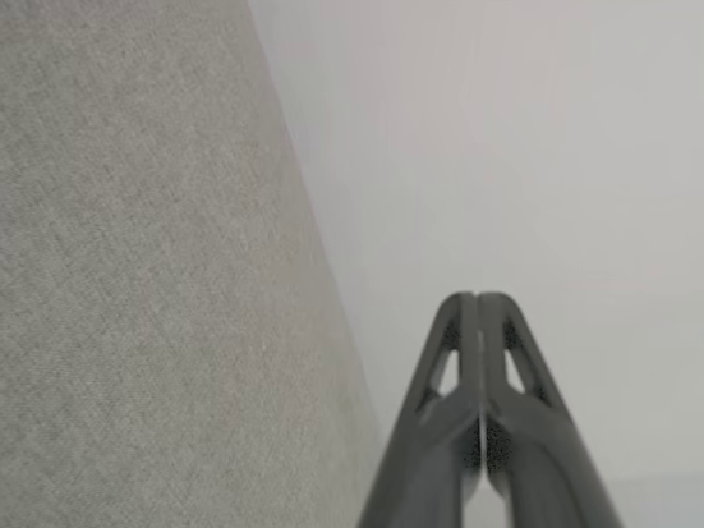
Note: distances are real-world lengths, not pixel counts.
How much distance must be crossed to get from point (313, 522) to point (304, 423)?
0.06 meters

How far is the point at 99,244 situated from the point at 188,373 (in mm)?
68

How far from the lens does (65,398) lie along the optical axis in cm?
22.1

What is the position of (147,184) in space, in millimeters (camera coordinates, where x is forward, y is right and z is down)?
(268, -79, -32)

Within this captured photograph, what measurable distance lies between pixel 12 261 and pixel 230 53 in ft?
0.63

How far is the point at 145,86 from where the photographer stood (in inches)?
10.78

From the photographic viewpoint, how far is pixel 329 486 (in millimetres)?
411

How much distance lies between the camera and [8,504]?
20.2cm

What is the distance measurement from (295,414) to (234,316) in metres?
0.08

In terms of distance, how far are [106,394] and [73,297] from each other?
0.04 m

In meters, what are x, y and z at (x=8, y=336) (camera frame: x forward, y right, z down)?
(0.204, -0.096, 0.020)

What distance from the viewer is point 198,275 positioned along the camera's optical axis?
0.29 m

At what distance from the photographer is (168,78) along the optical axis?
0.29 metres

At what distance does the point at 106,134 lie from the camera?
0.818 ft

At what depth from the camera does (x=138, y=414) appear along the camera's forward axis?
0.25m

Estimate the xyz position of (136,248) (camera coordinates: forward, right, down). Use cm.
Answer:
(25.8, -7.9, -0.7)

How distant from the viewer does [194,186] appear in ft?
0.99

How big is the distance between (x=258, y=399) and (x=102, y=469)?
0.347 ft
